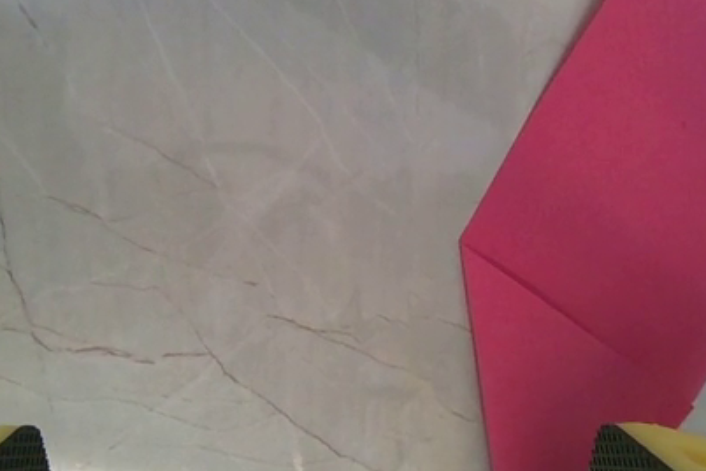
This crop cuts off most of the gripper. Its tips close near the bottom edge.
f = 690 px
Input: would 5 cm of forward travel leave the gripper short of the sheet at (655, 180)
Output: yes
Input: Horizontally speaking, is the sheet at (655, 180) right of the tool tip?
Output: yes
